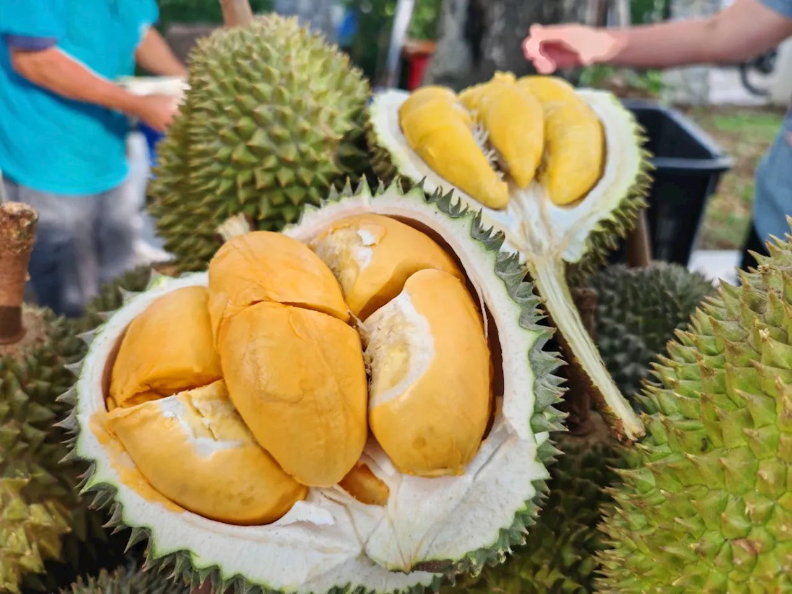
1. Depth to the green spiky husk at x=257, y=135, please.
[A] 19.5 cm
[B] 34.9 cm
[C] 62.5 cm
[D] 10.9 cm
[C]
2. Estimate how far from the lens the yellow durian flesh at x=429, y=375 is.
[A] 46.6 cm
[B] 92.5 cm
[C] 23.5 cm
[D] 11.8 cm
[A]
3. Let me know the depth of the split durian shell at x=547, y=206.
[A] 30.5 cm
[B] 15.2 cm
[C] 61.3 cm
[C]
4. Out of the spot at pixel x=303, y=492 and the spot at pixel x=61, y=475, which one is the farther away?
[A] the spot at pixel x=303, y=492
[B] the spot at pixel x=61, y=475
[B]
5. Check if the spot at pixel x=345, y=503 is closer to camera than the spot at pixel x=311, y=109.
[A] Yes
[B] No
[A]
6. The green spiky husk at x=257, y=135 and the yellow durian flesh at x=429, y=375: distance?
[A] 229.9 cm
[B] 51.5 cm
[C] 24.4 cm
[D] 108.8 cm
[C]
